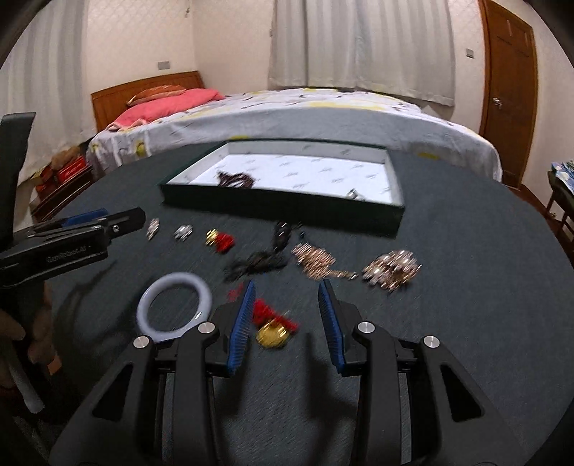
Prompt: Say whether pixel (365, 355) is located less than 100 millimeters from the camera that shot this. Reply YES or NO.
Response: YES

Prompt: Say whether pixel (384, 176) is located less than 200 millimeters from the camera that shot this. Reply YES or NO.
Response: NO

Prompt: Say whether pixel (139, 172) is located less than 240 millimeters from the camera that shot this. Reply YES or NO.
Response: NO

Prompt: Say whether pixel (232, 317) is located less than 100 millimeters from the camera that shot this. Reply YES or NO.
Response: YES

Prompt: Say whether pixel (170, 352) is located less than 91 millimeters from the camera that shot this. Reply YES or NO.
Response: YES

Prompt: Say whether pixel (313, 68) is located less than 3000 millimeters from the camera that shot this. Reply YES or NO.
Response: YES

